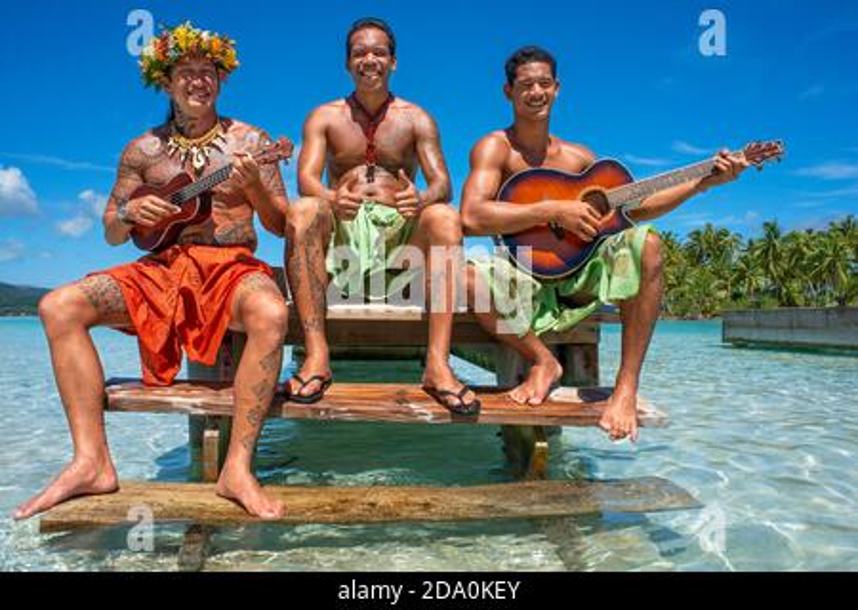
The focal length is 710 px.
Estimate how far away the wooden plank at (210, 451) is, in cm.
305.3
